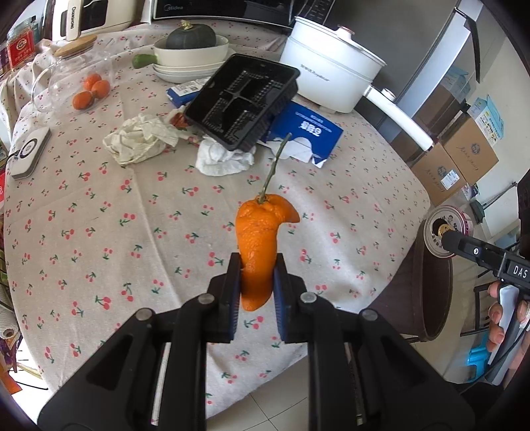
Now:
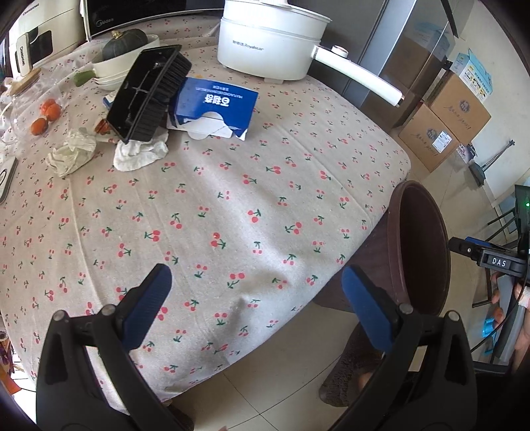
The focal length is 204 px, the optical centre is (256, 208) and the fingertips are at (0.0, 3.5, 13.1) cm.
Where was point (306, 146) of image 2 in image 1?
[363, 181]
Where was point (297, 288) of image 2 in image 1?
[365, 298]
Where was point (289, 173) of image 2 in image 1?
[355, 203]
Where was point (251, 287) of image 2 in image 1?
[335, 296]
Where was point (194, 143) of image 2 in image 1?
[280, 162]
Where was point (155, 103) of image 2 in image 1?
[265, 118]
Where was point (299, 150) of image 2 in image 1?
[359, 183]
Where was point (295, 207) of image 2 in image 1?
[361, 233]
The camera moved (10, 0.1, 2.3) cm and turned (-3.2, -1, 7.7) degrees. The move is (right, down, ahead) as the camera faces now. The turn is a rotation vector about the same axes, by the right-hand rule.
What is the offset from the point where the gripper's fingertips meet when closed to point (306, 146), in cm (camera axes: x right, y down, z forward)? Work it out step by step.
In image 1: (363, 181)
Lens distortion: too large to triangulate
Estimated depth ≈ 26.9 cm
Right of the camera ≈ 7.0 cm
Down from the camera ≈ -8.6 cm
From the fingertips = (right, down, depth) - fingertips = (7.0, -8.6, 26.9) - (0.0, 3.5, 13.1) = (7.0, -12.1, 13.8) cm
Between the fingers? no
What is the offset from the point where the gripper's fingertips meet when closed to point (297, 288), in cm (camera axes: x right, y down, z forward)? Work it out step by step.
In image 1: (365, 298)
Lens distortion: too large to triangulate
Estimated depth ≈ 16.9 cm
Right of the camera ≈ 3.7 cm
Down from the camera ≈ 7.1 cm
From the fingertips = (right, down, depth) - fingertips = (3.7, 7.1, 16.9) - (0.0, 3.5, 13.1) = (3.7, 3.6, 3.8) cm
Between the fingers? no
